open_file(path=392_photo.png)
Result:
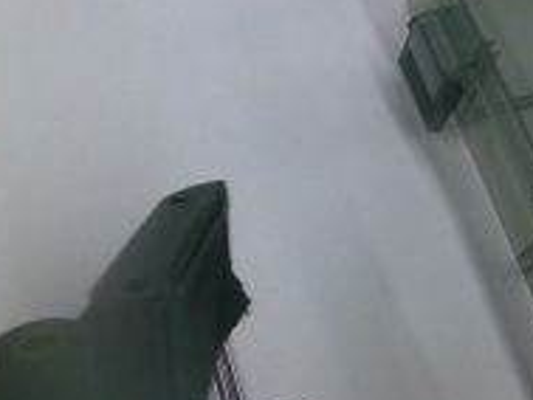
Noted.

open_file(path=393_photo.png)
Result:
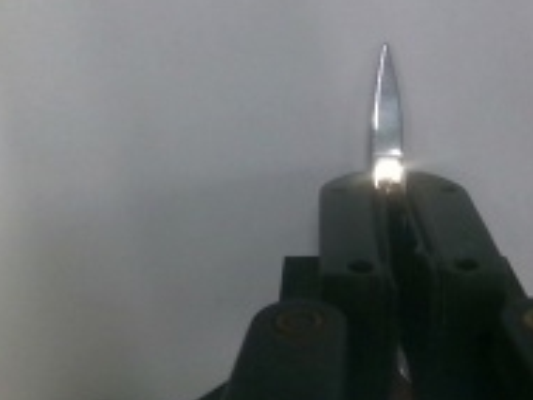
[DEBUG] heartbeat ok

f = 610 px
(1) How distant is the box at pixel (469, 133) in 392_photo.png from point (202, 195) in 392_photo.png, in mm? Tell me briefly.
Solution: approx 101 millimeters
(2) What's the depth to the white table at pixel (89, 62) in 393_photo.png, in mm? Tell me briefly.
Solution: About 122 millimeters.
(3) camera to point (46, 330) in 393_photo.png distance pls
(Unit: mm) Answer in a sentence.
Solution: The depth is 125 millimeters.
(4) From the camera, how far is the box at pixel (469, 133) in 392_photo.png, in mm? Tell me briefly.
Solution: Maybe 170 millimeters.
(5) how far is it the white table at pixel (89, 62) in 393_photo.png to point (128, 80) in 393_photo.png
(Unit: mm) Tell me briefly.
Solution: Roughly 9 millimeters in a straight line.
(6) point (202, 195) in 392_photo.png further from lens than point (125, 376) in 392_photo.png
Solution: Yes.
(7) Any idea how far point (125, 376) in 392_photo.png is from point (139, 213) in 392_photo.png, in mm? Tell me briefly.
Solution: ~115 millimeters
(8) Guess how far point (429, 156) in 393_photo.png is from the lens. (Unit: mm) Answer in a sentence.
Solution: Point (429, 156) in 393_photo.png sits about 109 millimeters away.
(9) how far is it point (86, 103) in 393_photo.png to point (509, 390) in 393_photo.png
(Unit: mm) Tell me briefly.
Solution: Close to 92 millimeters.
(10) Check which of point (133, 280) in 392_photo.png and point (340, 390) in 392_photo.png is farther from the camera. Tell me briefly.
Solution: Point (340, 390) in 392_photo.png, by depth.
